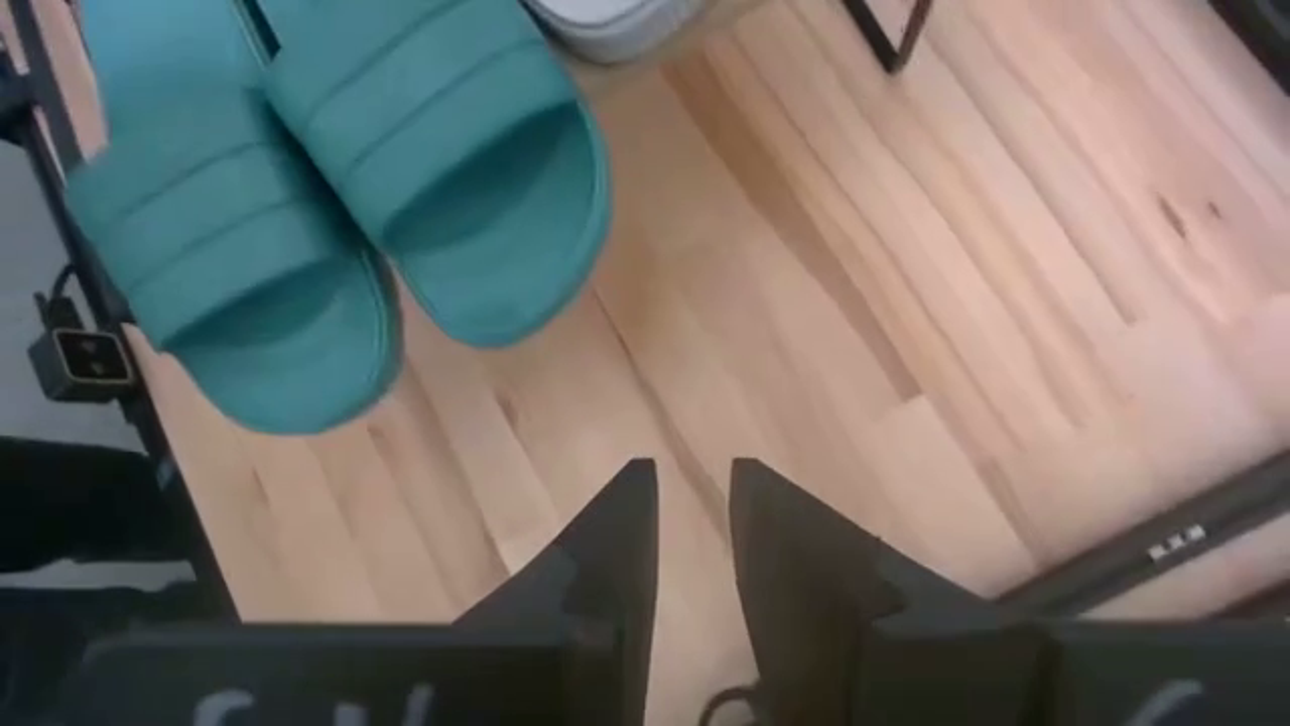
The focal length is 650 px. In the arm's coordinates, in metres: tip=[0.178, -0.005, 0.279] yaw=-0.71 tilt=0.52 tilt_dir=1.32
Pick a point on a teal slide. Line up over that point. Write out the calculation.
Teal slide: pixel (226, 238)
Spot straight below the gripper: (777, 443)
Gap right in the image: about -0.195 m
Gap up in the image: about 0.080 m
Image right, in the arm's axes = (cos(yaw), sin(yaw)) = (cos(-0.71), sin(-0.71)) = (0.758, -0.652)
Image up, in the arm's axes = (-sin(yaw), cos(yaw)) = (0.652, 0.758)
Move = gap right * image right + gap up * image up = -0.195 * (0.758, -0.652) + 0.080 * (0.652, 0.758) = (-0.096, 0.188) m
Goal = tip + move = (0.178, -0.005) + (-0.096, 0.188) = (0.082, 0.183) m
Length of the move = sqrt((-0.096)^2 + 0.188^2) = 0.211 m
Lined up before moving (within 0.02 m)? 0.211 >= 0.02, so no
